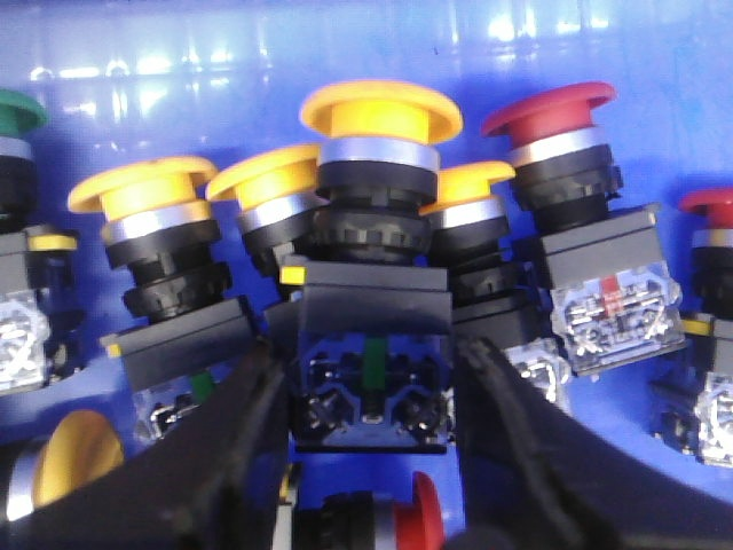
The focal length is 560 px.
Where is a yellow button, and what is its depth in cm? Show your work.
Location: (357, 108)
Edges: (303, 105), (461, 115)
Size in the image = sqrt((461 - 303)**2 + (115 - 105)**2) = 158 px
True size ~ 3.7 cm
Distance from the camera = focal length * true size / size in the image = 560 * 3.7 / 158 = 13.1 cm
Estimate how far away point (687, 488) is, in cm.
6.3
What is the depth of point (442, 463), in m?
0.173
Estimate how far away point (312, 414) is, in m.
0.117
